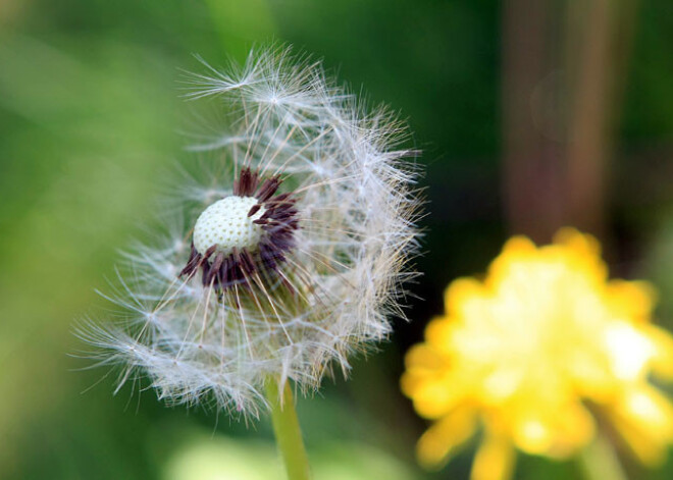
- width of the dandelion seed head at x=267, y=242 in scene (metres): 0.04
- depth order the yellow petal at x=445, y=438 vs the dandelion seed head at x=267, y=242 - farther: yellow petal
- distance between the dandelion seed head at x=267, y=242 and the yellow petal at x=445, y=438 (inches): 3
